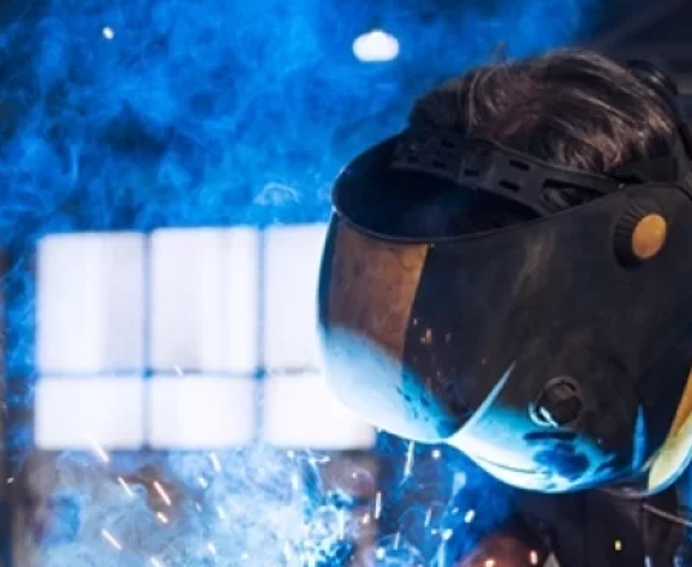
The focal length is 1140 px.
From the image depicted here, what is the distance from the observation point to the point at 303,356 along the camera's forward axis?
5.74 metres

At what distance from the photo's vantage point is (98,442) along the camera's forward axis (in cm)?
596

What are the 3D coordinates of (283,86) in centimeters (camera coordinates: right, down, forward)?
(-30, -93, 539)

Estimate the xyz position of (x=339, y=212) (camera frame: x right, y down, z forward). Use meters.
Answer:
(-0.01, -0.07, 1.20)

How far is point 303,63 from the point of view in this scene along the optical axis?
5.26 m

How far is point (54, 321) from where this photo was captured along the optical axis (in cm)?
616

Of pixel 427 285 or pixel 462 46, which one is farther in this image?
pixel 462 46

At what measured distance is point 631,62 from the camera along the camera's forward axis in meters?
1.33

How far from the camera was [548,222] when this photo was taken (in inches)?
43.8

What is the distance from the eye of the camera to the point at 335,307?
3.80 feet

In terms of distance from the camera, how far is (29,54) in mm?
4444

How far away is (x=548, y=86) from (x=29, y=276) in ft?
19.7

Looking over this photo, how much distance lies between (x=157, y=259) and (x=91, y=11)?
2017mm

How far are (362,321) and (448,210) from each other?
0.46ft

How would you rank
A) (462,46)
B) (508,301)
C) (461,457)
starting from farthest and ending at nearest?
(462,46)
(461,457)
(508,301)

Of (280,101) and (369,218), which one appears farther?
(280,101)

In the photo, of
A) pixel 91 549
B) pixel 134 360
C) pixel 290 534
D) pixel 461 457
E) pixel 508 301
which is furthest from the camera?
pixel 134 360

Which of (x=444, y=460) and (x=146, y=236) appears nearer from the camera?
(x=444, y=460)

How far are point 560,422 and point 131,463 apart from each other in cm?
510

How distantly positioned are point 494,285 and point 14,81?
3.91 metres

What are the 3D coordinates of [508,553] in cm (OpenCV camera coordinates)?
(23, 39, 167)

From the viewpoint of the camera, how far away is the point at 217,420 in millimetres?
5787

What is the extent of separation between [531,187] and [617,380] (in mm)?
208
